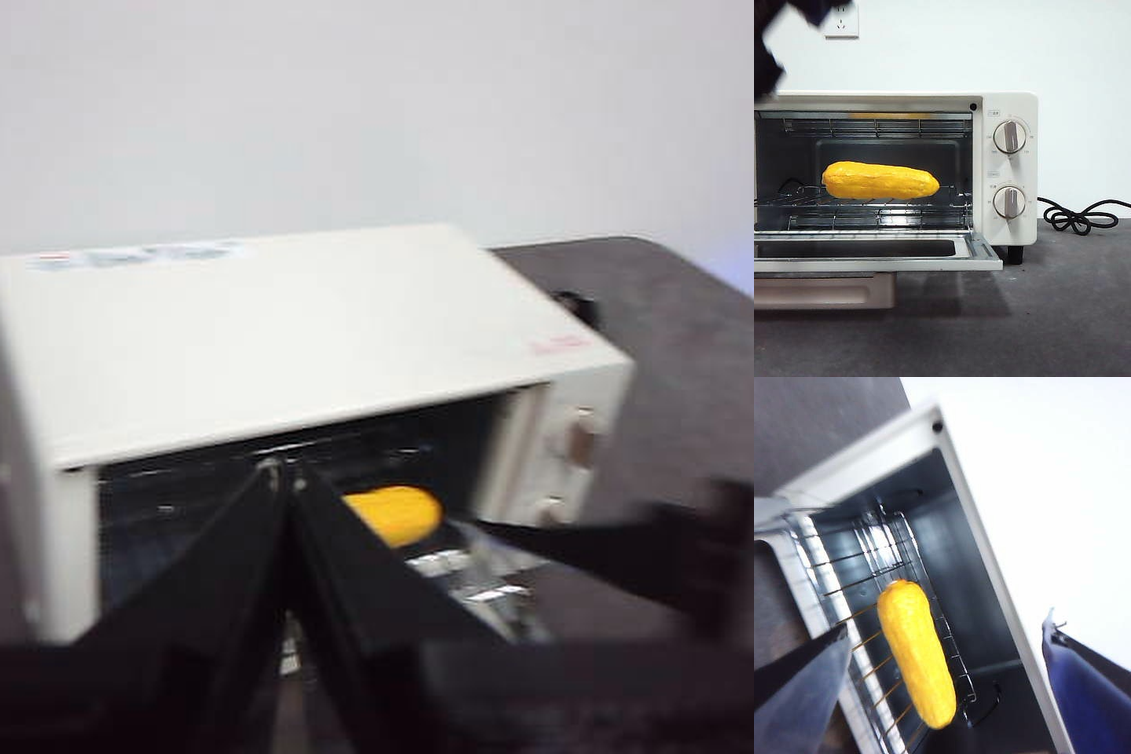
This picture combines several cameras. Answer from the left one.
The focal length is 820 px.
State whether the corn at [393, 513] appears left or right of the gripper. right
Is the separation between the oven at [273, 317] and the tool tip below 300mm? nope
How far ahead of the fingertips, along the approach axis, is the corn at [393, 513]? 342mm
